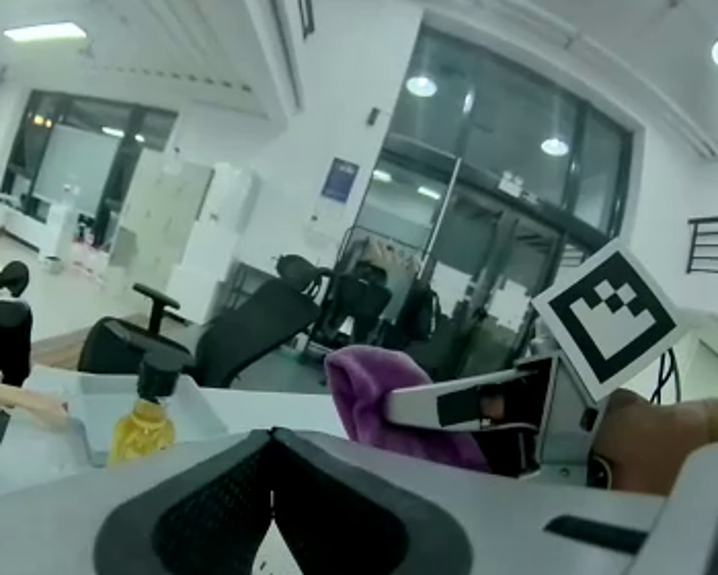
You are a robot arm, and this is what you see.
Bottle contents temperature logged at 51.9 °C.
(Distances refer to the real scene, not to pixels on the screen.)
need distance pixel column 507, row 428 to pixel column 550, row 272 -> 4.48 meters.
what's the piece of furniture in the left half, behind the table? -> a black office chair
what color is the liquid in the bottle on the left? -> The liquid in the bottle is yellow.
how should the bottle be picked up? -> keep it upright, grip gently around the body
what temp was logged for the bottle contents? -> It was logged at 51.9 °C.
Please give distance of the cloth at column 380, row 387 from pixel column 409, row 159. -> 3.71 meters.
